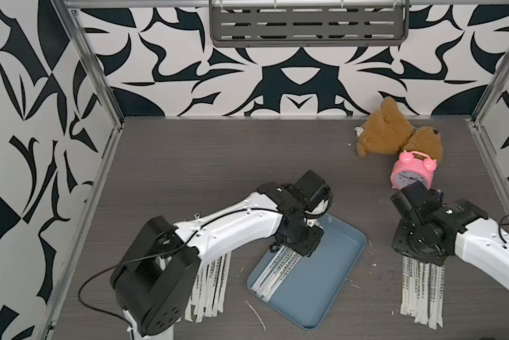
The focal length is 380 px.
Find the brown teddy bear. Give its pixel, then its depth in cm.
(388, 130), 107.6 cm
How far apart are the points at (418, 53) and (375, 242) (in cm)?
55.5
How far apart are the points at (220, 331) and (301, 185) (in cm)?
39.5
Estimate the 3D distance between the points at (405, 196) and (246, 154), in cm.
55.6
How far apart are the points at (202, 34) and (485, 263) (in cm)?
86.3
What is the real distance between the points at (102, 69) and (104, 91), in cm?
6.6
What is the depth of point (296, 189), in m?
0.71
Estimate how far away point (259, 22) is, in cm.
101.3
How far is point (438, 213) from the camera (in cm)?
60.7
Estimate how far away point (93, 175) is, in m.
1.15
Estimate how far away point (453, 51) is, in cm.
109.2
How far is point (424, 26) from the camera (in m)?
1.03
